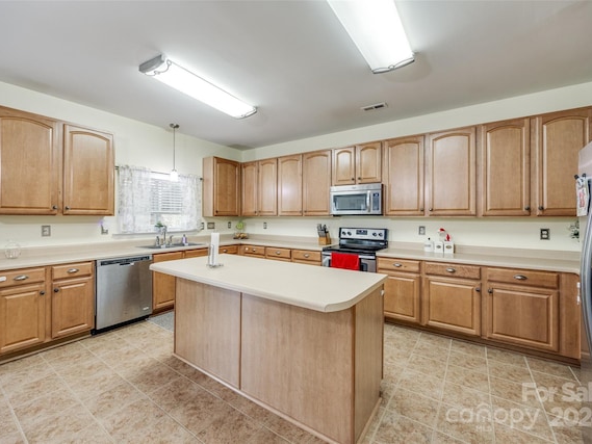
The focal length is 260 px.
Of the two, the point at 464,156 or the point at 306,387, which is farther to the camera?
the point at 464,156

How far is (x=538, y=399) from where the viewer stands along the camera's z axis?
1.90 m

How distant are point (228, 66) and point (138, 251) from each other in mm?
2418

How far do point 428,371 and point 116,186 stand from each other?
4.11m

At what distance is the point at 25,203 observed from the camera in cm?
259

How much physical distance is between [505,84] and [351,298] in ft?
9.28

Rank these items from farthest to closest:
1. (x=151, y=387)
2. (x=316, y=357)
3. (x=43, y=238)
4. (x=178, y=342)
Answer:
(x=43, y=238), (x=178, y=342), (x=151, y=387), (x=316, y=357)

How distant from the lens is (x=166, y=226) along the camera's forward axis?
4028 millimetres

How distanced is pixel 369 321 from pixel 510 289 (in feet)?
5.87

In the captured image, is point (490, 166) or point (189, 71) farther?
point (490, 166)

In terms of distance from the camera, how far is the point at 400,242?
3.64 m

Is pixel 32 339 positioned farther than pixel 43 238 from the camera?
No

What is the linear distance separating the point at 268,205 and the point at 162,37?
293 cm

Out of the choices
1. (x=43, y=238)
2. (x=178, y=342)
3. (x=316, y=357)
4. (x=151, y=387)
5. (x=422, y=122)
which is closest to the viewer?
(x=316, y=357)

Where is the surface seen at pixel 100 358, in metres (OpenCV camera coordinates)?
(-1.82, 1.27, 2.46)

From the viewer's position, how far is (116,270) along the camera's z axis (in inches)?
119

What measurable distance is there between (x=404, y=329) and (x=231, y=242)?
9.64ft

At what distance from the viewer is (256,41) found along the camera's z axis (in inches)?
79.9

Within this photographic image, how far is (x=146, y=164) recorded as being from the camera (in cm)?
381

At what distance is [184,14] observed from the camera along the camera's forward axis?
1.76 metres

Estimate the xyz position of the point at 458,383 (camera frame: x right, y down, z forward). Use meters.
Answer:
(1.29, 1.28, 2.10)

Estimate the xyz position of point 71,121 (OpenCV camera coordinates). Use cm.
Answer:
(-261, -117, 308)

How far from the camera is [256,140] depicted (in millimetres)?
4701
